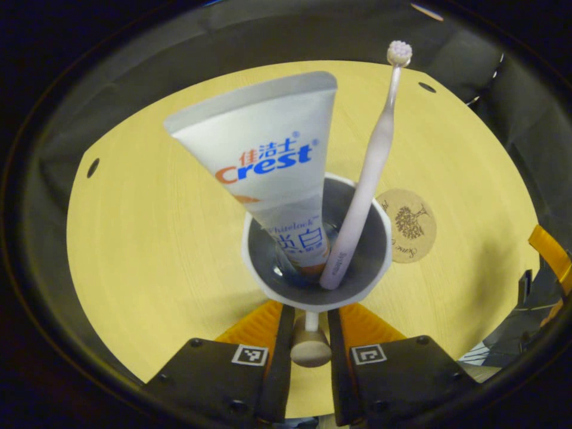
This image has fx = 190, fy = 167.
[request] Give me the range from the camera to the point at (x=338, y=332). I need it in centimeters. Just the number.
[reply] 8.3
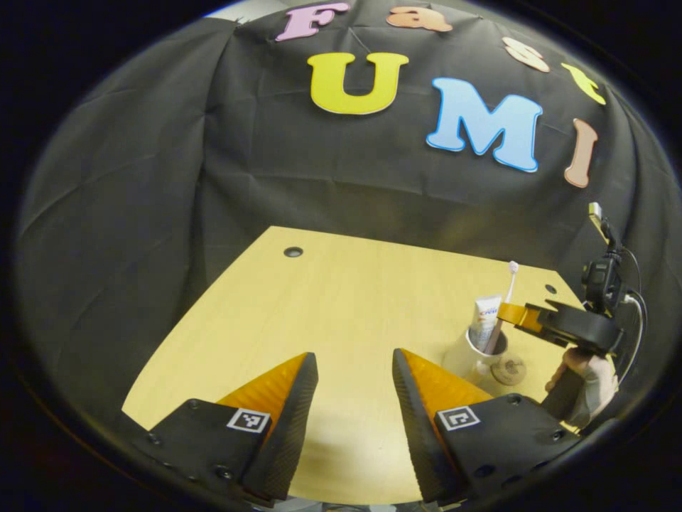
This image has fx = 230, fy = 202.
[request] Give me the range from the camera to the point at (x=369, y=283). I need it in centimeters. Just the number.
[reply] 58.3
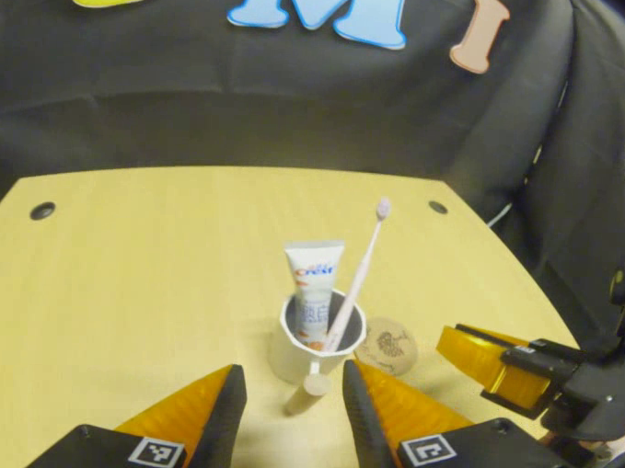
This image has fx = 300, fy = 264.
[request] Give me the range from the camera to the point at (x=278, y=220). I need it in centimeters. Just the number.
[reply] 55.6
